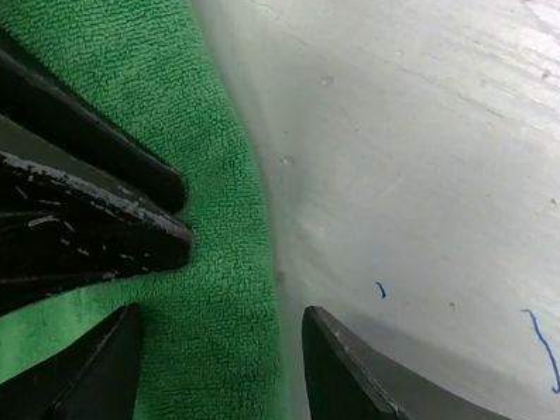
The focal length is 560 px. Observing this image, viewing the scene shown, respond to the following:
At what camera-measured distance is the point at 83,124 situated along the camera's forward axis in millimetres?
128

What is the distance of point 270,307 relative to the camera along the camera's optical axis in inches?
5.94

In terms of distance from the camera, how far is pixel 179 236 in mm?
129

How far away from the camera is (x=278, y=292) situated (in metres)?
0.173

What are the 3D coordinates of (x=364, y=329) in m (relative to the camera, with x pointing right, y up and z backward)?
(0.025, -0.035, -0.165)

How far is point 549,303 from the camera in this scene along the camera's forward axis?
148mm

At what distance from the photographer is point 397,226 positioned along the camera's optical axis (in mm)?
159

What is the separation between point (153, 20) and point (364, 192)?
0.242 feet

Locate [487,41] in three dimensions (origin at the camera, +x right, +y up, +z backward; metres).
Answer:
(0.051, 0.042, -0.147)

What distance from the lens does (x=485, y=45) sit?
14.7 centimetres

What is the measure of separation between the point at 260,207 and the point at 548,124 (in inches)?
2.95

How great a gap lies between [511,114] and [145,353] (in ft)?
0.367

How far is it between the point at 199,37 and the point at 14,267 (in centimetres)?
8.1

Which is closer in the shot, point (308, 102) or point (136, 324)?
point (136, 324)

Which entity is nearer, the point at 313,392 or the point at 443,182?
the point at 313,392

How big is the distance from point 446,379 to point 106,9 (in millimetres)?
136

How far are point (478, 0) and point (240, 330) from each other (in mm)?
103

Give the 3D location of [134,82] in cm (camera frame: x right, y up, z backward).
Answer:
(-3.8, 3.3, -14.3)

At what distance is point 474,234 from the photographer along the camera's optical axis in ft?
0.501

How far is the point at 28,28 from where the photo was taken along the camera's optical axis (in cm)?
13.6
